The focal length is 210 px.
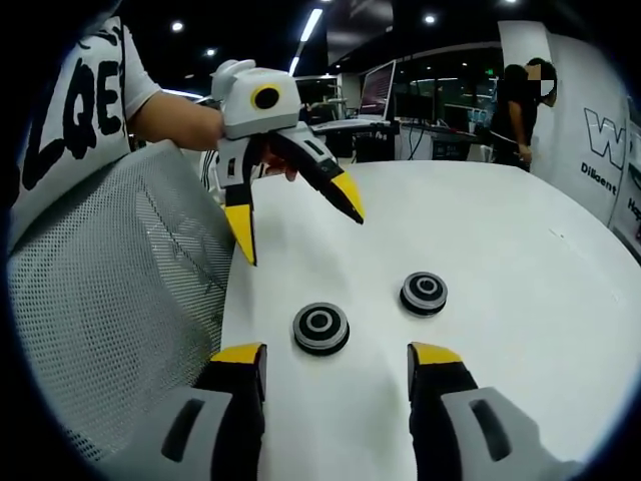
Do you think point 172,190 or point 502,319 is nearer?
point 502,319

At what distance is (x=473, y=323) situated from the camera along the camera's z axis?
0.495 feet

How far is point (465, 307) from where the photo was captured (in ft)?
0.547

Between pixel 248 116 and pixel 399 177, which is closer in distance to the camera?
pixel 248 116

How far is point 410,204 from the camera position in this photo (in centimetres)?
34.5

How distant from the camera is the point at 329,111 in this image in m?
3.196

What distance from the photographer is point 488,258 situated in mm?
218

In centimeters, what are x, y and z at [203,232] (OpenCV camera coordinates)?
(-16.7, -1.8, 24.6)

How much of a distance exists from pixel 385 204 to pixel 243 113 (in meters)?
0.267

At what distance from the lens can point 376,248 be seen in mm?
253

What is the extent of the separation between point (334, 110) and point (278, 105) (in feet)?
12.722

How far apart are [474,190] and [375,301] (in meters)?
0.406

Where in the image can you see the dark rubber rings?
(296,331)

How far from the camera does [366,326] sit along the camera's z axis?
0.167m

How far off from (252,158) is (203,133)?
4.16 inches

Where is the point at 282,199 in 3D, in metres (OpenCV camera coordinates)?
(-0.091, -0.091, 0.396)

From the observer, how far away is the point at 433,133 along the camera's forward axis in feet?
5.253

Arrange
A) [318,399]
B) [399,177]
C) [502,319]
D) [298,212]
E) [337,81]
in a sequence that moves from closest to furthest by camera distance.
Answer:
1. [318,399]
2. [502,319]
3. [298,212]
4. [399,177]
5. [337,81]
